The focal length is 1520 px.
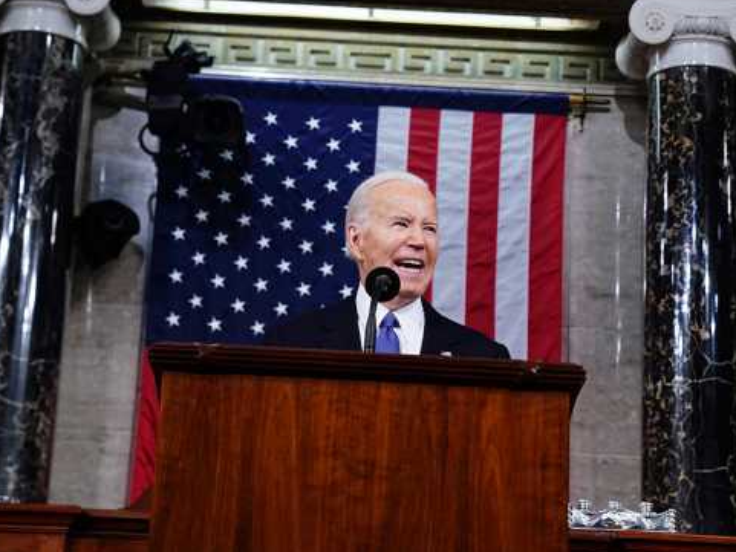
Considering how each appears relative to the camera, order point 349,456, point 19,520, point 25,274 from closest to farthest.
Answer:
point 349,456 → point 19,520 → point 25,274

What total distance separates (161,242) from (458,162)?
1.95 metres

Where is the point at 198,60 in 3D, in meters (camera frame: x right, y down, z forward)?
(-1.06, -1.34, 9.52)

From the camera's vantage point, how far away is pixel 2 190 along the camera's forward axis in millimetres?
8705

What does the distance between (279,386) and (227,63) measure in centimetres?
657

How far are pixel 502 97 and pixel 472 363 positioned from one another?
247 inches

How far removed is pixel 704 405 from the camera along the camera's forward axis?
8436mm

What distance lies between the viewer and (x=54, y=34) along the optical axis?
8961mm

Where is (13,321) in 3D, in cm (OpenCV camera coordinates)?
(-199, 26, 853)

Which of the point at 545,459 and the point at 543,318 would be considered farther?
the point at 543,318

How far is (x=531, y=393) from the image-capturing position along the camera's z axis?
12.3ft

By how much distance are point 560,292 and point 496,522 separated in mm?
5975

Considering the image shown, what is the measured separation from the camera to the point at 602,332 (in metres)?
9.62

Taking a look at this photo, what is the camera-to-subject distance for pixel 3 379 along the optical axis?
8.42 meters

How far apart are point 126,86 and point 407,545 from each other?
6.83m

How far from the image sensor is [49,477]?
29.2 feet

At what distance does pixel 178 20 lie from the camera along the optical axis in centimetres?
1010

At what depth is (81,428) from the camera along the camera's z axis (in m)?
9.44

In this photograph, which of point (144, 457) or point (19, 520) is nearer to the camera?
point (19, 520)

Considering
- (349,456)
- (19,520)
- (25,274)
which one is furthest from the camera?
(25,274)

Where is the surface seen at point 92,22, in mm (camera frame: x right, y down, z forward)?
(-1653, -1525, 9171)

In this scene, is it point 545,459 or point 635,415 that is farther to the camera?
point 635,415

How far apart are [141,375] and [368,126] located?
84.2 inches
